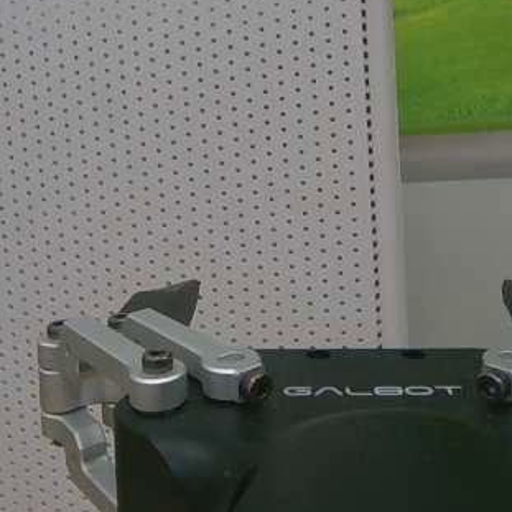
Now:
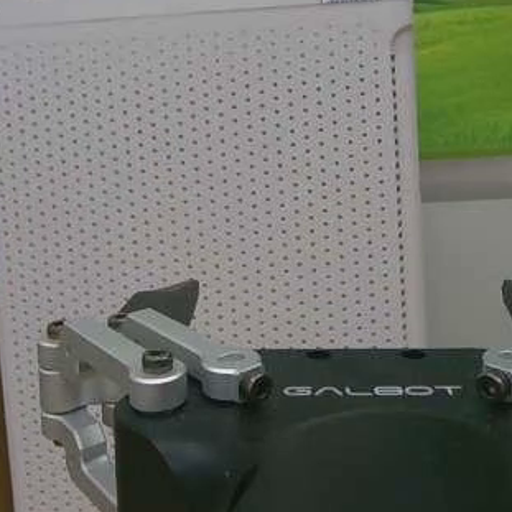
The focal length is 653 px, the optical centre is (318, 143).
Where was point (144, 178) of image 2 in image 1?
[83, 140]
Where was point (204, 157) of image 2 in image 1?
[150, 115]
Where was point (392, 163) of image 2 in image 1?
[363, 121]
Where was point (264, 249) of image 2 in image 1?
[218, 220]
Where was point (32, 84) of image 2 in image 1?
out of view
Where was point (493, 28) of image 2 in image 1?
out of view
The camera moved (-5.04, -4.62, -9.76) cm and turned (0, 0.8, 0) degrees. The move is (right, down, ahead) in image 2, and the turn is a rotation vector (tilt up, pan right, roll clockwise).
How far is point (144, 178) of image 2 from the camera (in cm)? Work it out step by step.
Same point in image 1: (83, 140)
Lens distortion: small
Without the rotation = (83, 140) rotated by (0, -0.8, 0) degrees = (73, 140)
Disparity in x = 73 − 144 = -71 px
Pixels from centre = 73 − 318 = -245 px
Depth = (focal length × move right − pixels from centre × move ahead) / disparity = (653 × (-5.04) − (-245) × (-9.76)) / (-71) = (-3291.12 − 2391.2) / (-71) = -5682.32 / (-71) = 80.0 cm
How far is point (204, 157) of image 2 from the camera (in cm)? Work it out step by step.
Same point in image 1: (150, 115)
Lens distortion: small
Without the rotation = (150, 115) rotated by (0, -0.8, 0) degrees = (140, 115)
Disparity in x = 140 − 204 = -64 px
Pixels from centre = 140 − 318 = -178 px
Depth = (focal length × move right − pixels from centre × move ahead) / disparity = (653 × (-5.04) − (-178) × (-9.76)) / (-64) = (-3291.12 − 1737.28) / (-64) = -5028.4 / (-64) = 78.6 cm
